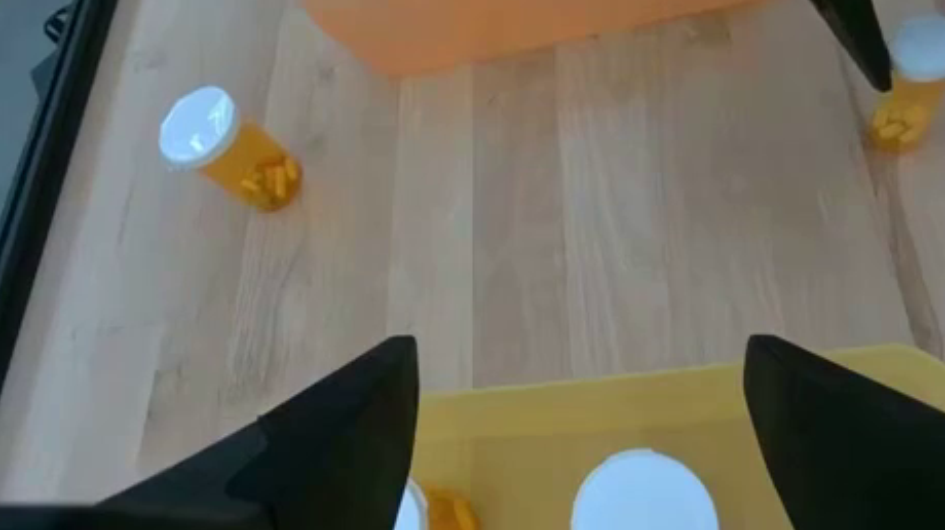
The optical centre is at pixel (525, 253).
1. Express the location of the bottle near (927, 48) relative to the camera as a 3D vector in centimetres, with the axes being x right, y down, z forward.
14.8, -7.5, 24.2
